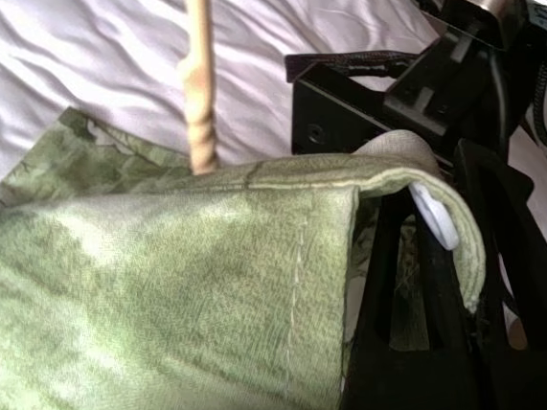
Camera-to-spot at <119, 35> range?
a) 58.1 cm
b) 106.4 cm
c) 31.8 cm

a

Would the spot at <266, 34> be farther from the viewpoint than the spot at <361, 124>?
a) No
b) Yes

b

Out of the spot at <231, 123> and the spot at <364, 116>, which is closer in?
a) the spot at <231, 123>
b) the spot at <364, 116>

b

